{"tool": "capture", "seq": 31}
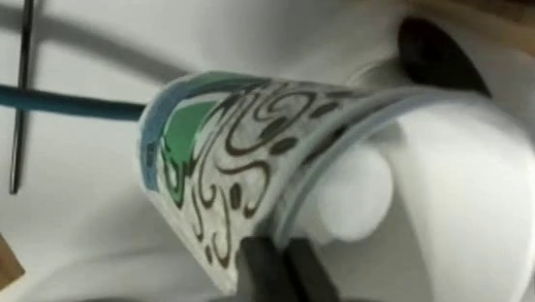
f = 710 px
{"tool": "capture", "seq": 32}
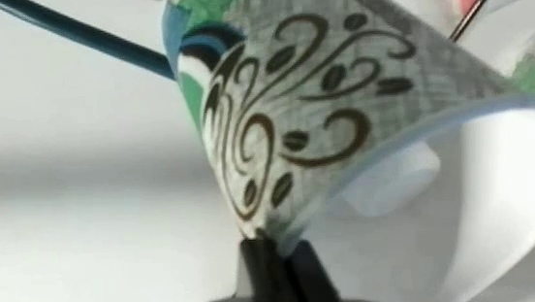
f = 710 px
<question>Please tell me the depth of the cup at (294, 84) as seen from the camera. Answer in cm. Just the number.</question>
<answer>17.4</answer>
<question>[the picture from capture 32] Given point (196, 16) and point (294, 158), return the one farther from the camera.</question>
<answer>point (196, 16)</answer>
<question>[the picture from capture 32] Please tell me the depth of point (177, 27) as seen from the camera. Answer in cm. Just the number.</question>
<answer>22.1</answer>
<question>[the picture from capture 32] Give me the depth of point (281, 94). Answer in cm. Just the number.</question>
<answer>17.5</answer>
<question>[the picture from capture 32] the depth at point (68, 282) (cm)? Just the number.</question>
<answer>43.9</answer>
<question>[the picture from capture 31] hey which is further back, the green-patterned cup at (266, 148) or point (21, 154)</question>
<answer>point (21, 154)</answer>
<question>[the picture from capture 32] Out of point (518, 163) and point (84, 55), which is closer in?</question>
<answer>point (518, 163)</answer>
